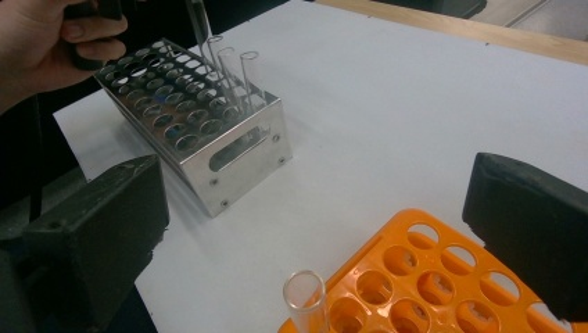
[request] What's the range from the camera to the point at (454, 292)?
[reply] 158 millimeters
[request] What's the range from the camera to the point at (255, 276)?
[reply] 232 millimeters
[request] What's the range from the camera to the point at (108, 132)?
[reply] 399 millimeters
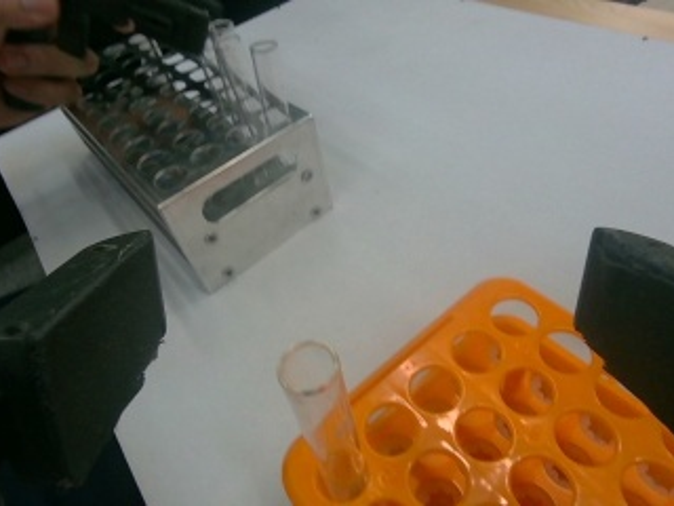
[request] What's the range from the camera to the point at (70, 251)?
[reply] 334 millimeters
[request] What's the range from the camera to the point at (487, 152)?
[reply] 327 millimeters
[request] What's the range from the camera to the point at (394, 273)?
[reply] 268 millimeters
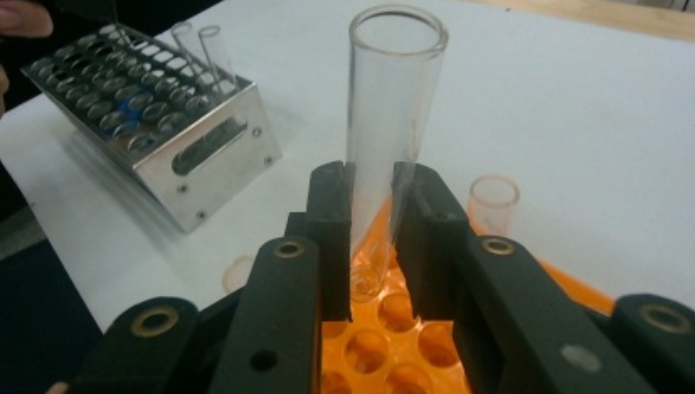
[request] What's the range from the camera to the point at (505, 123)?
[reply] 302 millimeters
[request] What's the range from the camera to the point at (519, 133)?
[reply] 292 millimeters
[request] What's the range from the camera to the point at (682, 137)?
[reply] 265 millimeters
